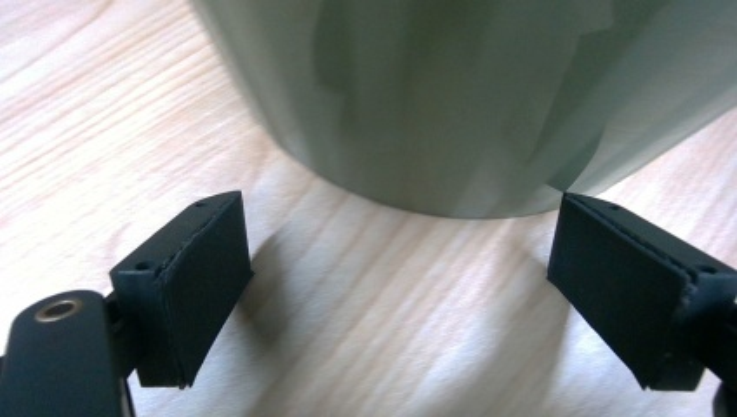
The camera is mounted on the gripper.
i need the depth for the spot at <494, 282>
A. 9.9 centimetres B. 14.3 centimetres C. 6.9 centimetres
A
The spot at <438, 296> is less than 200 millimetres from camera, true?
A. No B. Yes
B
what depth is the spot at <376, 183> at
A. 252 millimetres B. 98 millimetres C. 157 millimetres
B
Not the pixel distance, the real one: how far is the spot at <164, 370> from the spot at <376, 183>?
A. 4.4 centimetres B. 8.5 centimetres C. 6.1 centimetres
C
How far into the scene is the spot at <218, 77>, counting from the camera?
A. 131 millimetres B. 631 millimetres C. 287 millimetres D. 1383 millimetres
A
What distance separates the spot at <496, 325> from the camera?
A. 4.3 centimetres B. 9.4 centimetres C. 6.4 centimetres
B
